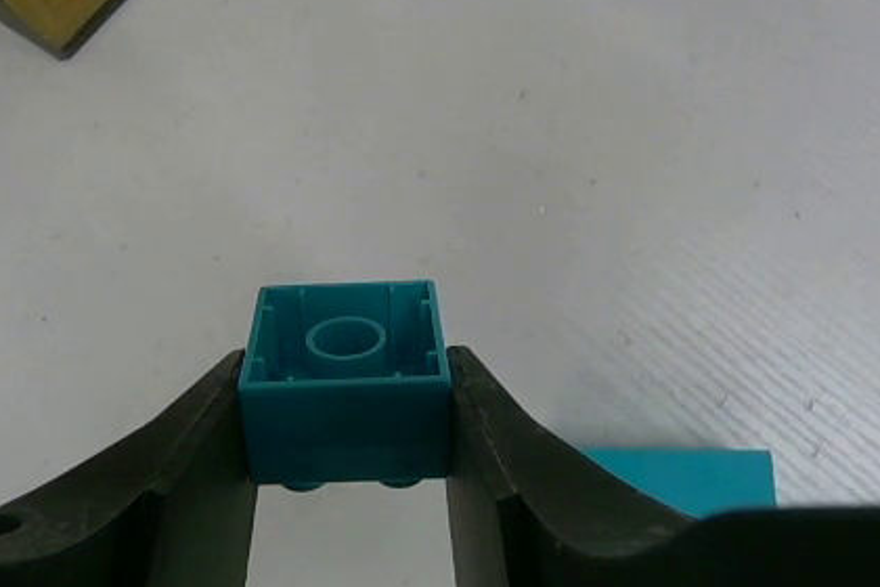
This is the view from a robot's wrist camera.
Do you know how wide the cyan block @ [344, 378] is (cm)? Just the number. 3.1
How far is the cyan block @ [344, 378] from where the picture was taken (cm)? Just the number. 13.3
